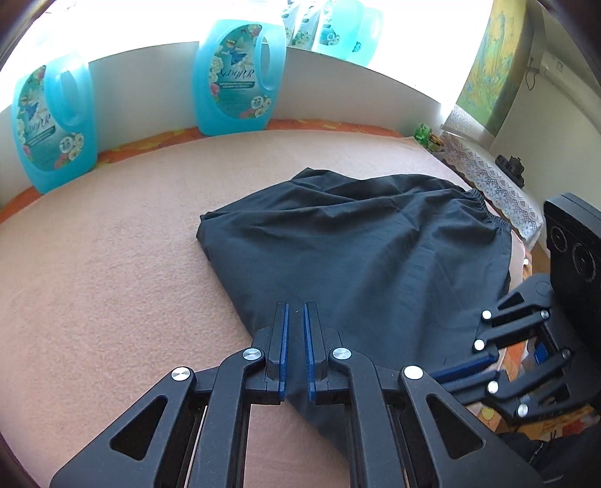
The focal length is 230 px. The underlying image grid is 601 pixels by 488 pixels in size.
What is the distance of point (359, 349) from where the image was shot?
149 millimetres

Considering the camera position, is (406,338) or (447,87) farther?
(447,87)

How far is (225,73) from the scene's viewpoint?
10.54 inches

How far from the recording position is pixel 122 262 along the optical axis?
6.50 inches

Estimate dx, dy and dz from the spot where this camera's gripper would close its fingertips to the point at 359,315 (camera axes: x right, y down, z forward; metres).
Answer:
(0.048, 0.014, 0.035)

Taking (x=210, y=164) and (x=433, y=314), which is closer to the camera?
(x=433, y=314)

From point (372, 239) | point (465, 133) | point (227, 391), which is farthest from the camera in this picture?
point (465, 133)

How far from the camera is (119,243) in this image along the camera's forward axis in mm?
176

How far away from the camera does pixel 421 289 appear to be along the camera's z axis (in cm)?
19.1

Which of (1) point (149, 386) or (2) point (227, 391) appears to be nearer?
(2) point (227, 391)

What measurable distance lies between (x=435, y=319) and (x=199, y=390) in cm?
19.8

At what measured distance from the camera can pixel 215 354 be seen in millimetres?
140

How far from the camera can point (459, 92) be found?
62.2 cm

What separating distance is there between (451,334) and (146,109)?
1.756ft

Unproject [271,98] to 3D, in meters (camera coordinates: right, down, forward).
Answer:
(-0.045, -0.275, 0.351)

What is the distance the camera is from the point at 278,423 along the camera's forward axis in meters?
0.117

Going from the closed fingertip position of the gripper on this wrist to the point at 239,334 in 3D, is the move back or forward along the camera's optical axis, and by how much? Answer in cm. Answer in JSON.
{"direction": "forward", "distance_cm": 2.3}

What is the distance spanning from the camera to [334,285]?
18.3 cm

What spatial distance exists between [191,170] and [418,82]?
831mm

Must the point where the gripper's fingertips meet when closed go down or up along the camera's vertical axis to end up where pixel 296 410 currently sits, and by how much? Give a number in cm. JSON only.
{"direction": "down", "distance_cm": 6.9}

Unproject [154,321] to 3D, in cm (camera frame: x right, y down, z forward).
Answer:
(-10.5, 5.3, 14.2)

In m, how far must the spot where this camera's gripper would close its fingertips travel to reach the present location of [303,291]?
0.046

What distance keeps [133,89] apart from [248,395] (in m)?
0.448

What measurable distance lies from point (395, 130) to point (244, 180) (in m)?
0.693

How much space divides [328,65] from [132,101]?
0.417 metres

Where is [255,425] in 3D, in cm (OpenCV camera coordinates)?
(-2.5, 11.0, 11.3)

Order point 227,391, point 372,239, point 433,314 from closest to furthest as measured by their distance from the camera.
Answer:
point 227,391
point 433,314
point 372,239
